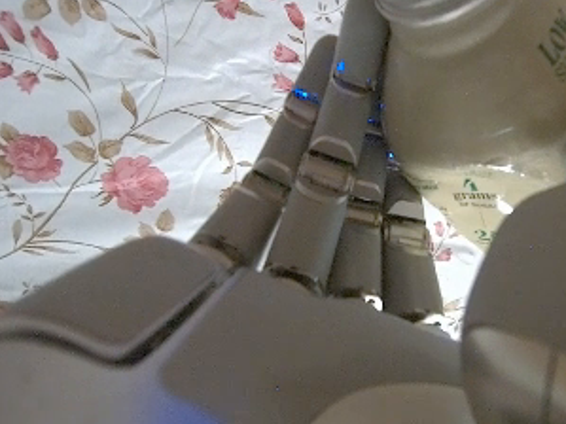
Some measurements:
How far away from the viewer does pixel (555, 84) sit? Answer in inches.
3.7
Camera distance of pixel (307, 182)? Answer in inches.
4.4
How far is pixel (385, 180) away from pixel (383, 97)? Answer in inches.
0.9
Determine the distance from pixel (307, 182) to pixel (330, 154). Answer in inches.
0.4
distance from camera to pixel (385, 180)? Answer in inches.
5.1
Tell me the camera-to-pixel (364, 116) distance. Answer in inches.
4.8
